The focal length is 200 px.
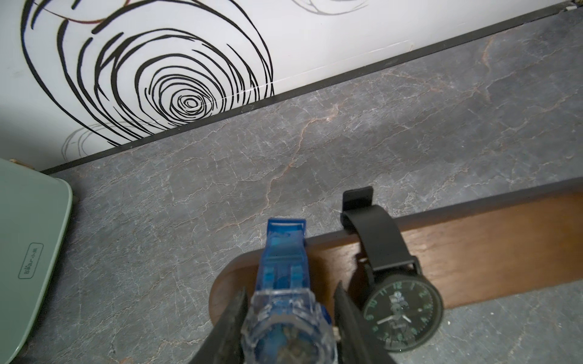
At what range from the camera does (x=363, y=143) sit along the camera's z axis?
30.7 centimetres

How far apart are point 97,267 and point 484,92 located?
0.62 metres

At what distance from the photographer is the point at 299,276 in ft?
0.28

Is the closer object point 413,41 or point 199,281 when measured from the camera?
point 199,281

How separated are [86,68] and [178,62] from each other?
4.35 inches

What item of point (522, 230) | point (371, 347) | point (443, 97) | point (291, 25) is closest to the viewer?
point (371, 347)

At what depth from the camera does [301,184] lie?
293 mm

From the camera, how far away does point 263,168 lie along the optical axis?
0.31 meters

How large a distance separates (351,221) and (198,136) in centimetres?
30.7

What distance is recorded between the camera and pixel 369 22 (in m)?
0.32

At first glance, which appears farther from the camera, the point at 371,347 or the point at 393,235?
the point at 393,235

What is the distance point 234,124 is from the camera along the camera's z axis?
1.125 ft

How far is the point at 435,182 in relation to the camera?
0.903 feet

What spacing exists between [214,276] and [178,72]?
0.28 meters

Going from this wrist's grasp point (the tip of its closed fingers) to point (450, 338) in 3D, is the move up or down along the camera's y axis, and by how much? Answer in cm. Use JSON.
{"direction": "down", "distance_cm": 10.3}

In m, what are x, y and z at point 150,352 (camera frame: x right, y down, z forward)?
(-0.163, 0.184, 0.237)

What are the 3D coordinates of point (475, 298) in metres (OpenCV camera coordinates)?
(0.095, 0.055, 0.104)

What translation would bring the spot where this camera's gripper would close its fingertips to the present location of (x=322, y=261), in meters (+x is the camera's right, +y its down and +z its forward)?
(0.017, -0.013, 0.011)

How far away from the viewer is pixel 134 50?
263 millimetres

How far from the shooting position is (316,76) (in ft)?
1.23

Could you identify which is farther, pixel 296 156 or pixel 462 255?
pixel 296 156

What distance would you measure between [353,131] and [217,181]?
221mm

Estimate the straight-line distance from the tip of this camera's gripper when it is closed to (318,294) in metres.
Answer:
0.02

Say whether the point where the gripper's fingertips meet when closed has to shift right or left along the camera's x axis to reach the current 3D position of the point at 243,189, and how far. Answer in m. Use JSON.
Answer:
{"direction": "left", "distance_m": 0.067}

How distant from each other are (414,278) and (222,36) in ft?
1.09

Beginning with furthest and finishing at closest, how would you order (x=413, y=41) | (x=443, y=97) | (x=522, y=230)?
(x=413, y=41) > (x=443, y=97) > (x=522, y=230)

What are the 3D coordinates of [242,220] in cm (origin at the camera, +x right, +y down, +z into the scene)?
(-6.5, 4.7, 28.3)
